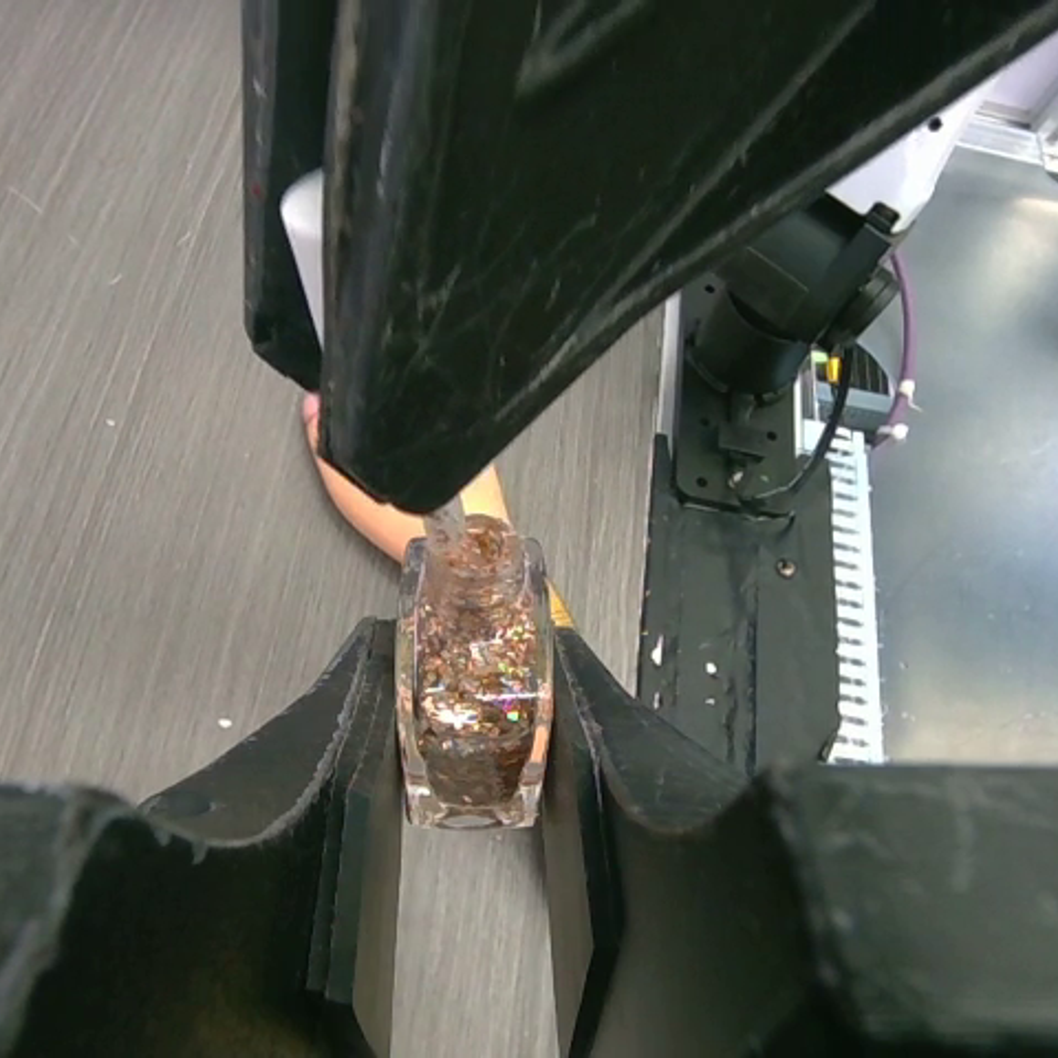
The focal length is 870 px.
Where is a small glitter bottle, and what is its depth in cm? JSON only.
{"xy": [472, 622], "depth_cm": 11.0}
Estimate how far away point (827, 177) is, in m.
0.075
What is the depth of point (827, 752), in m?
0.422
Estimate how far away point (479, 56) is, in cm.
5.6
